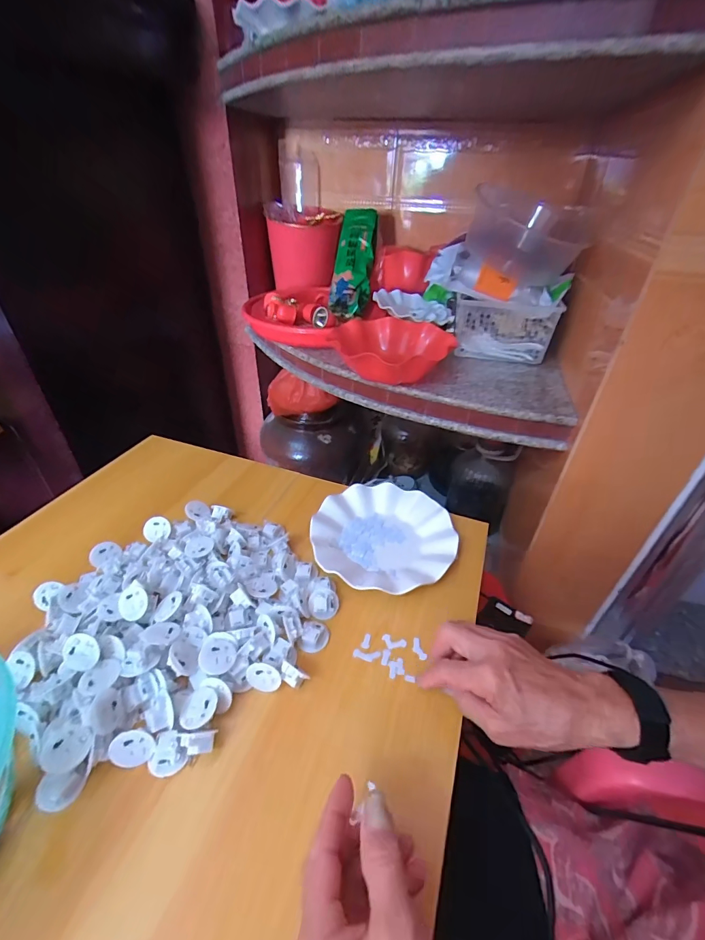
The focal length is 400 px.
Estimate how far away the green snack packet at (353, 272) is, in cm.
96.7
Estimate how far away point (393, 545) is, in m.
0.511
